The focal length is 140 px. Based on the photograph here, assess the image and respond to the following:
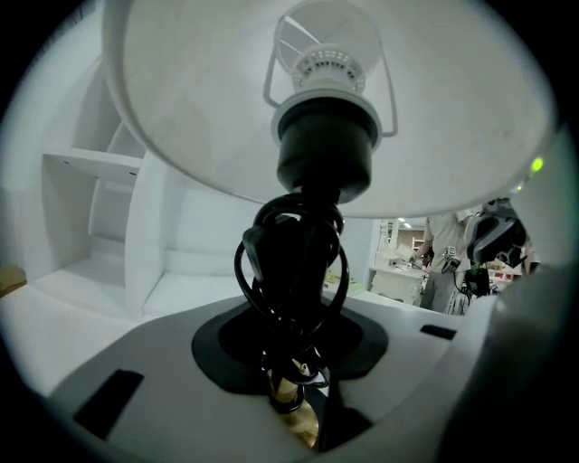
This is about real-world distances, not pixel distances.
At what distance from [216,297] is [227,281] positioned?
4.13 inches

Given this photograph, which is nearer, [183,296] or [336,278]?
[183,296]

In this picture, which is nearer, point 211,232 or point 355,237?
point 211,232

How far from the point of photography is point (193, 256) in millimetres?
360

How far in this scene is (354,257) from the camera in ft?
1.914

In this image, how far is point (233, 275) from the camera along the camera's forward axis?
43.5cm

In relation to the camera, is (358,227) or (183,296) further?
(358,227)

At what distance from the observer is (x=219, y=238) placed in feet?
1.419

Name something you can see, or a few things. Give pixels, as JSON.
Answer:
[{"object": "golden stem", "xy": [305, 424]}, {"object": "black cord", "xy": [294, 263]}]

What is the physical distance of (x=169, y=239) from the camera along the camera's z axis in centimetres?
33.7

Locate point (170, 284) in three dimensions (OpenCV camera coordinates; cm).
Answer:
(-29.0, 13.4, 25.8)

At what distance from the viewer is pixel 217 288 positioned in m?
0.325

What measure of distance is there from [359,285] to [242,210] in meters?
0.553

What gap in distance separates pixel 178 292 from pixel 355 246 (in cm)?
65.5

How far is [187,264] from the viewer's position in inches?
13.71

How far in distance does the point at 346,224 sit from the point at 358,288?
30.2 cm

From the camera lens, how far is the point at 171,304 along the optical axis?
0.641ft

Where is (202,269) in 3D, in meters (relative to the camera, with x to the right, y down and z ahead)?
(-0.271, 0.123, 0.374)
